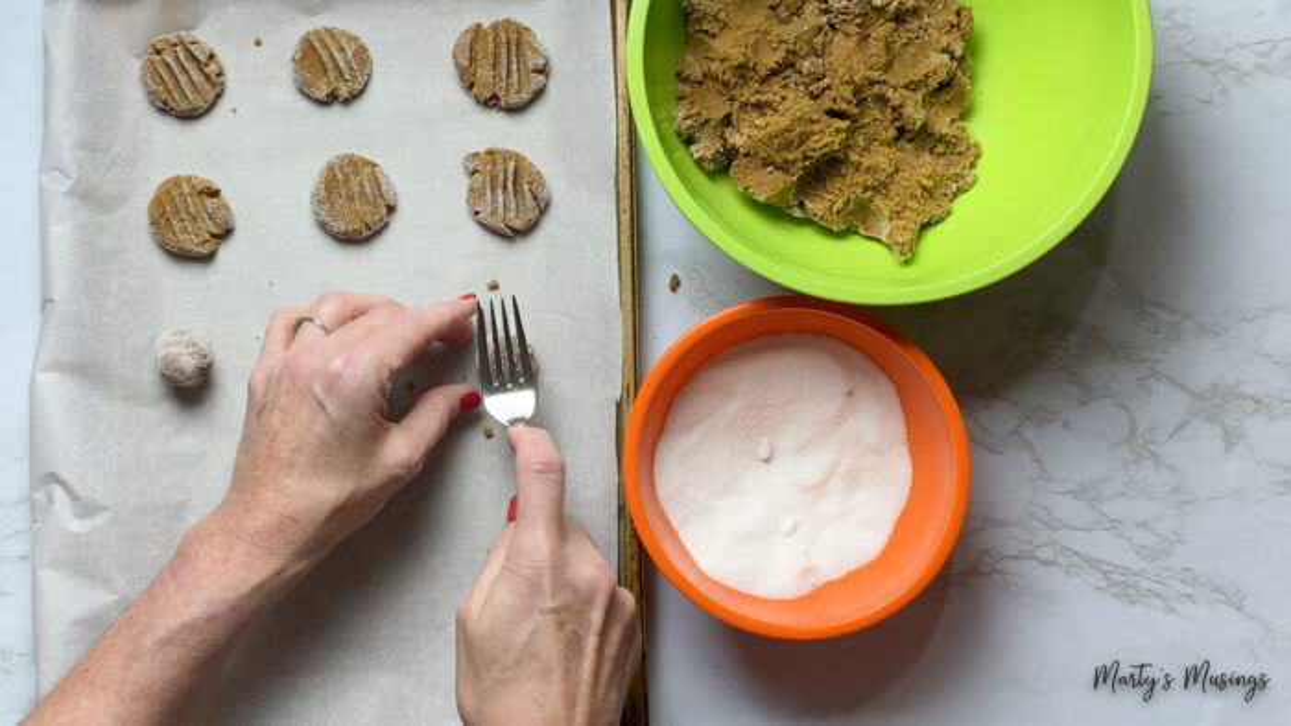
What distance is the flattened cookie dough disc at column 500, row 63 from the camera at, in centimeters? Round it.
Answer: Estimated at 59 cm.
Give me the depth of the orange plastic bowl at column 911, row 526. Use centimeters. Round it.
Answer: Looks like 57 cm.
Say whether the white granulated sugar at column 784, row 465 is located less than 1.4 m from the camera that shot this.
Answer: Yep
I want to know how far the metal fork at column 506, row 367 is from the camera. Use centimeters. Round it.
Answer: It's 58 cm away.
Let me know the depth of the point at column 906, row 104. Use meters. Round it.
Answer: Roughly 0.55 m.
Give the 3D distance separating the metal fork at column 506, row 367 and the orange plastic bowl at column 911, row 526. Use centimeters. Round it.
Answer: The distance is about 19 cm.
